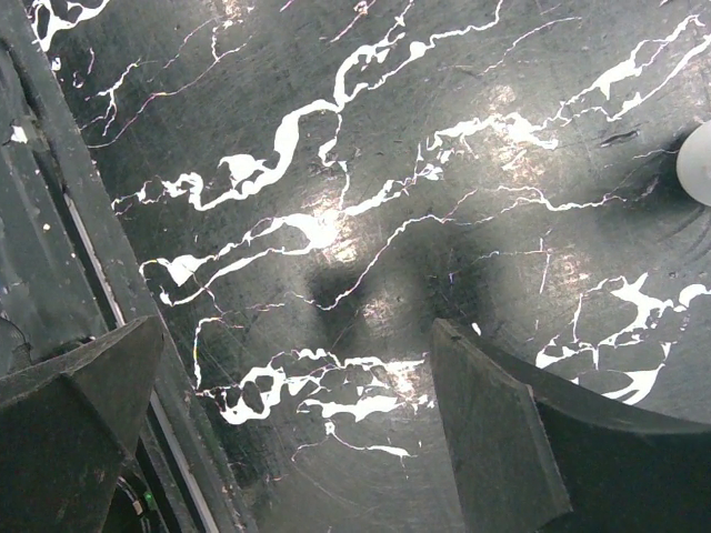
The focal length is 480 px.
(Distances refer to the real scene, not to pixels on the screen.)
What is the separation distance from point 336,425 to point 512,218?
0.13 metres

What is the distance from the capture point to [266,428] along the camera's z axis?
0.806 ft

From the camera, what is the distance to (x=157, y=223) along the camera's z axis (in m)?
0.25

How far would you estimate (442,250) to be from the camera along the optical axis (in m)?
0.22

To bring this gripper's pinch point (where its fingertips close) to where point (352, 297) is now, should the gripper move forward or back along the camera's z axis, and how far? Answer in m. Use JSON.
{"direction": "forward", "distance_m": 0.081}

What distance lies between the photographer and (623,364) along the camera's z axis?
0.21 meters

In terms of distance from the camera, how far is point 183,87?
0.781 ft

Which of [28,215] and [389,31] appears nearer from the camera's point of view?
[389,31]

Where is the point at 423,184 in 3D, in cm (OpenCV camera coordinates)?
(3.0, -3.6, 21.7)

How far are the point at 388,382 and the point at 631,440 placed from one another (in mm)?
175

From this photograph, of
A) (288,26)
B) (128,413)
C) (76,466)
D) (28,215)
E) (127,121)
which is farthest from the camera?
(28,215)

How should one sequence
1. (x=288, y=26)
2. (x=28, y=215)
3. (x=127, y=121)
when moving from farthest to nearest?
(x=28, y=215) → (x=127, y=121) → (x=288, y=26)

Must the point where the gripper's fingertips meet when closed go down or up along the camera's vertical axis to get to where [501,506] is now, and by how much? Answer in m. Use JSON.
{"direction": "down", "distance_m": 0.028}

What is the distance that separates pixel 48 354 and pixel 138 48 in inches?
7.23

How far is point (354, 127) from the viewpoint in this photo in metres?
0.22

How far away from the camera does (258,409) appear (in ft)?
0.81

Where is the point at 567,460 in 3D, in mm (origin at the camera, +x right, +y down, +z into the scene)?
(31, 28, 72)

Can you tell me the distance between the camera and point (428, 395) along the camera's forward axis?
22.6 centimetres

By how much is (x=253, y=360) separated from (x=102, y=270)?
104 millimetres

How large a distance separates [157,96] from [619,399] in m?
0.26

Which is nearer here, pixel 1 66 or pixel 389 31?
pixel 389 31

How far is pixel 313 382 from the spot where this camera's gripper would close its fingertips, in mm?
97

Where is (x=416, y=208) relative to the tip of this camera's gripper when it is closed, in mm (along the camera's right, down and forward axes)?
(46, -45, 71)

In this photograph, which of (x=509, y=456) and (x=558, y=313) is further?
(x=558, y=313)

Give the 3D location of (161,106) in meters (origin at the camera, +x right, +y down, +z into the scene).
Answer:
(-0.100, -0.083, 0.242)

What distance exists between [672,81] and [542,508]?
0.600 feet

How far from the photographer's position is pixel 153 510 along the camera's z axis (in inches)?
10.14
